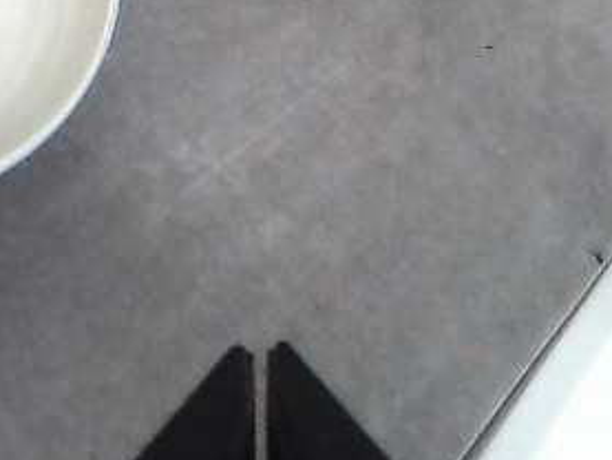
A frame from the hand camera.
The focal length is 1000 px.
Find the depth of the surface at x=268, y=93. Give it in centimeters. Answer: roughly 39.0 cm
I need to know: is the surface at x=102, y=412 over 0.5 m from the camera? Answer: no
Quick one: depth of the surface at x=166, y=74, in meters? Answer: roughly 0.368 m
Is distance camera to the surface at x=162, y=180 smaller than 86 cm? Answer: yes
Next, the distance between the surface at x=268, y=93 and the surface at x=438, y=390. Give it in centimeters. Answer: roughly 13.2 cm
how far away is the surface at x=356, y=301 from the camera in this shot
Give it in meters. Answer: roughly 0.388 m
